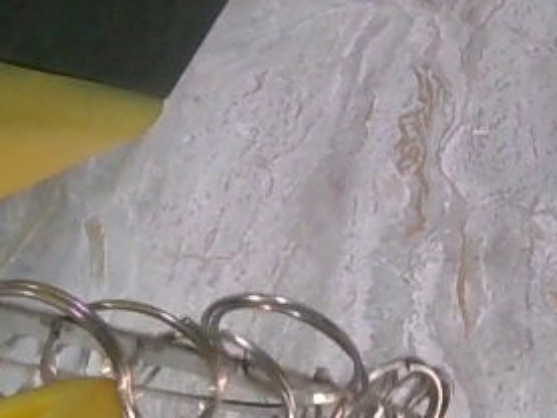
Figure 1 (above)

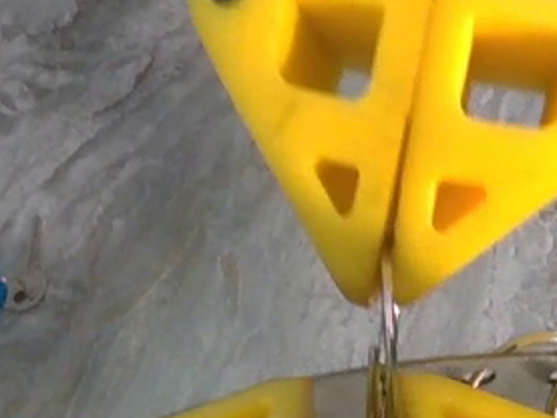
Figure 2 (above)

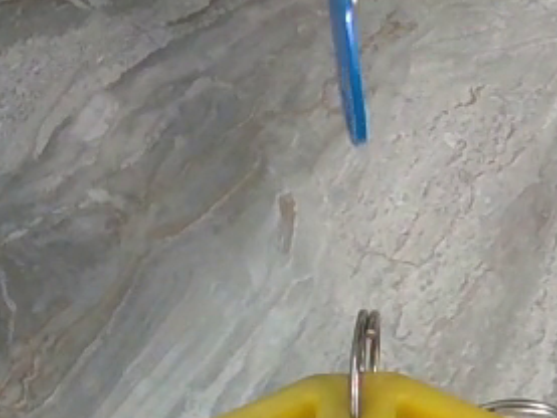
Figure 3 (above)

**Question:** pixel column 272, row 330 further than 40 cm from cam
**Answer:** No

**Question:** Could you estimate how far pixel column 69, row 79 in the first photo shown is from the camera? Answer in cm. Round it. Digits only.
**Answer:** 7

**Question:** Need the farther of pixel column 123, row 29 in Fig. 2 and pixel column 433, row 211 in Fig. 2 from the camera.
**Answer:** pixel column 123, row 29 in Fig. 2

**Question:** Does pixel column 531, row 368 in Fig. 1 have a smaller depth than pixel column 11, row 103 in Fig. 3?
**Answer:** Yes

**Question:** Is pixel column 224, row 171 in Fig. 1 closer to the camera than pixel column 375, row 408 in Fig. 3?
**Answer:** No

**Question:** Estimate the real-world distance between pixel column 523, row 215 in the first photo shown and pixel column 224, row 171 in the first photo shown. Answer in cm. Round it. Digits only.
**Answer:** 11

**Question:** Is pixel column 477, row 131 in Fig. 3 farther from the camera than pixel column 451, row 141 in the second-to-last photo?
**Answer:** Yes

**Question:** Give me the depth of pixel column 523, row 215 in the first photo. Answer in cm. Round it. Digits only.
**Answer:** 28

